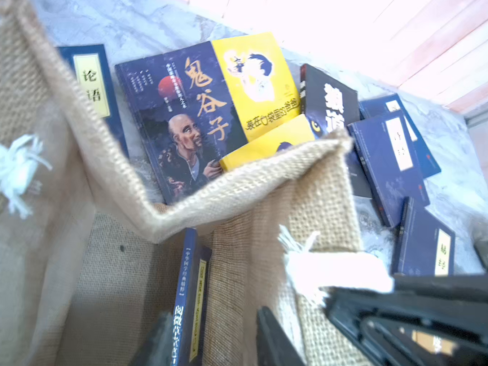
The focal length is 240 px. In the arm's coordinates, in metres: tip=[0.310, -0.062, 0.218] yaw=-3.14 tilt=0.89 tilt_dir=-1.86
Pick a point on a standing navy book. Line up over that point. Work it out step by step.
Standing navy book: at (188, 296)
Where the gripper would land: (155, 295)
Gap right in the image ≈ 0.007 m
Gap up in the image ≈ 0.004 m
Image right, in the arm's axes = (cos(yaw), sin(yaw)) = (cos(-3.14), sin(-3.14)) = (-1.000, -0.002)
Image up, in the arm's axes = (-sin(yaw), cos(yaw)) = (0.002, -1.000)
Move = gap right × image right + gap up × image up = 0.007 × (-1.000, -0.002) + 0.004 × (0.002, -1.000) = (-0.007, -0.004) m
Target = tip + move = (0.310, -0.062) + (-0.007, -0.004) = (0.303, -0.066) m
Length of the move = √((-0.007)² + (-0.004)²) = 0.008 m
Lined up before moving (within 0.02 m)? 0.008 < 0.02, so yes
